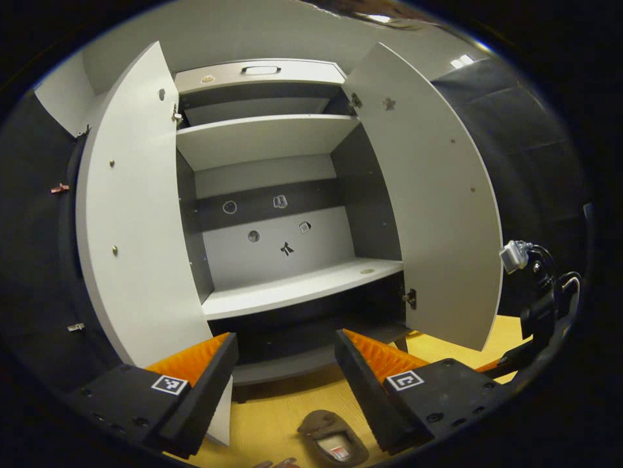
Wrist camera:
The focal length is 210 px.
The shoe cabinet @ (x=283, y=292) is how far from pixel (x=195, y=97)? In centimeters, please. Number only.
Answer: 66.1
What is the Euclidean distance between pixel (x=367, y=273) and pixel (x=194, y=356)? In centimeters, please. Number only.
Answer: 43.7
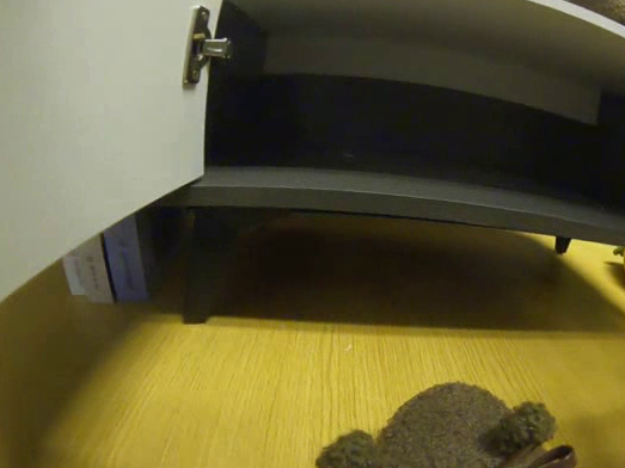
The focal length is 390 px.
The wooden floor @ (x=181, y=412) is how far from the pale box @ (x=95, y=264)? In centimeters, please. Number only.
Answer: 18.9
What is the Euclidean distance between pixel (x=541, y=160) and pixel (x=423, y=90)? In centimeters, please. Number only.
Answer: 19.5
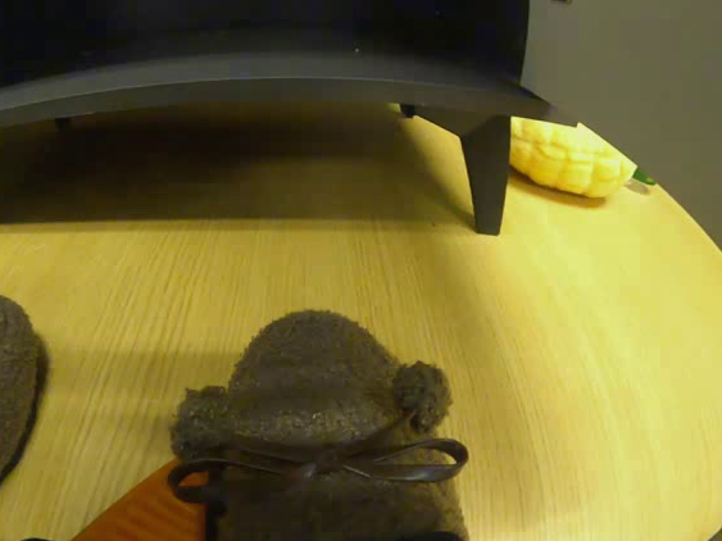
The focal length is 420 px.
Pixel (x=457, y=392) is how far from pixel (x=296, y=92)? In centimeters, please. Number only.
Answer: 20.1
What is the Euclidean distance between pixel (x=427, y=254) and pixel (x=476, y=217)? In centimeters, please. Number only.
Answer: 6.2
